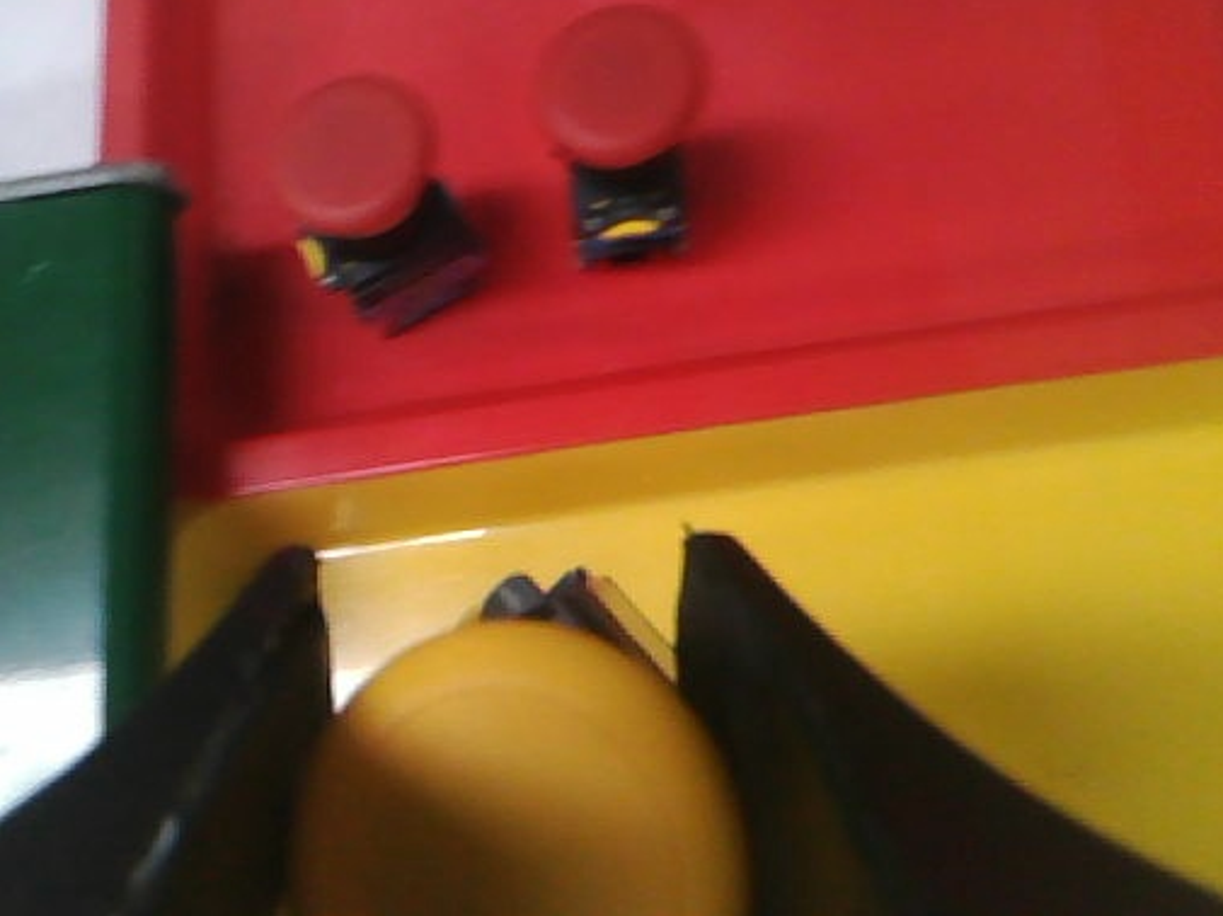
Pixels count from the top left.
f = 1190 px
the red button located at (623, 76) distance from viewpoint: 10.5 inches
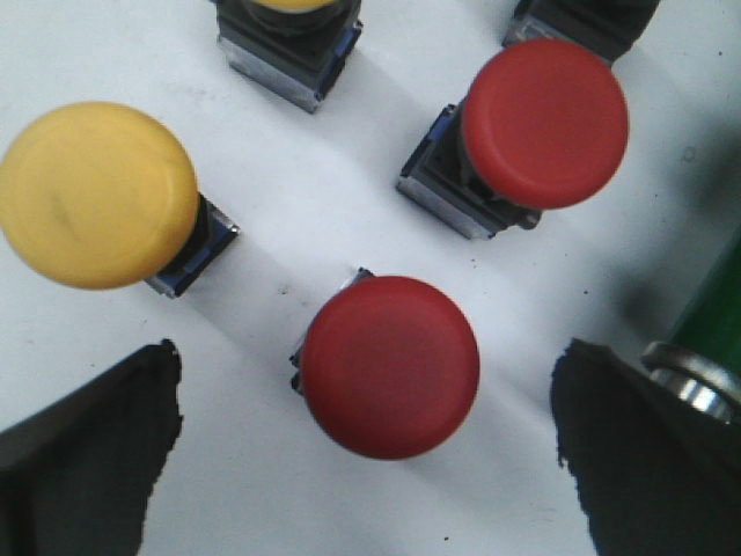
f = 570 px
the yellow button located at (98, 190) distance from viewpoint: 4.4 inches
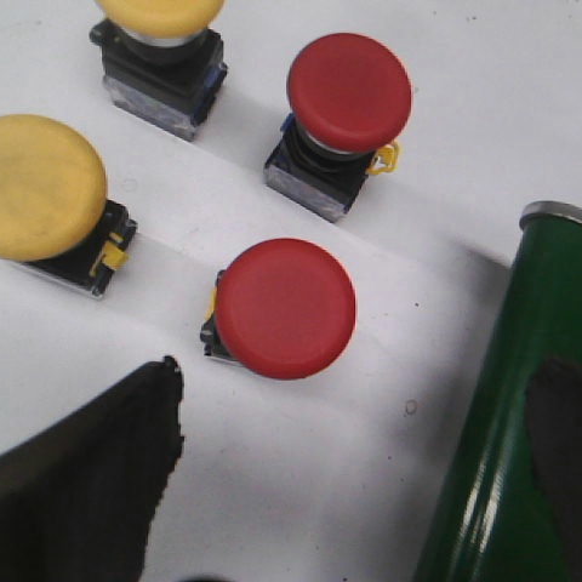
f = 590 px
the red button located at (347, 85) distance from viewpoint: 7.0 inches
